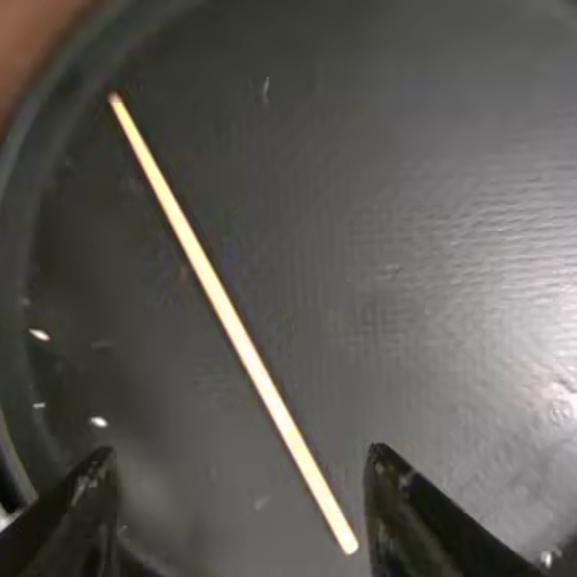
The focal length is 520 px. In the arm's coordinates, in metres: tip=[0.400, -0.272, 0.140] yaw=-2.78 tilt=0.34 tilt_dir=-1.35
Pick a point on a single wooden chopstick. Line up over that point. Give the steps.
Single wooden chopstick: pixel (231, 322)
Spot straight below the gripper: (228, 322)
Offset right in the picture: about 0.001 m
Offset up in the picture: about 0.001 m
Picture right, in the arm's axes = (cos(yaw), sin(yaw)) = (cos(-2.78), sin(-2.78)) = (-0.935, -0.354)
Picture up, in the arm's axes = (-sin(yaw), cos(yaw)) = (0.354, -0.935)
Move = offset right * picture right + offset up * picture up = 0.001 * (-0.935, -0.354) + 0.001 * (0.354, -0.935) = (-0.001, -0.001) m
New position = tip + move = (0.400, -0.272) + (-0.001, -0.001) = (0.399, -0.273) m
Length of the move = sqrt((-0.001)^2 + (-0.001)^2) = 0.001 m
Lined up to begin with (within 0.02 m)? 0.001 < 0.02, so yes
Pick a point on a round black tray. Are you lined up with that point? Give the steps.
Round black tray: pixel (502, 241)
Spot straight below the gripper: (228, 322)
Offset right in the picture: about 0.129 m
Offset up in the picture: about 0.040 m
Picture right, in the arm's axes = (cos(yaw), sin(yaw)) = (cos(-2.78), sin(-2.78)) = (-0.935, -0.354)
Picture up, in the arm's axes = (-sin(yaw), cos(yaw)) = (0.354, -0.935)
Move = offset right * picture right + offset up * picture up = 0.129 * (-0.935, -0.354) + 0.040 * (0.354, -0.935) = (-0.106, -0.083) m
New position = tip + move = (0.400, -0.272) + (-0.106, -0.083) = (0.294, -0.355) m
Length of the move = sqrt((-0.106)^2 + (-0.083)^2) = 0.135 m
Lined up (within 0.02 m)? 0.135 >= 0.02, so no
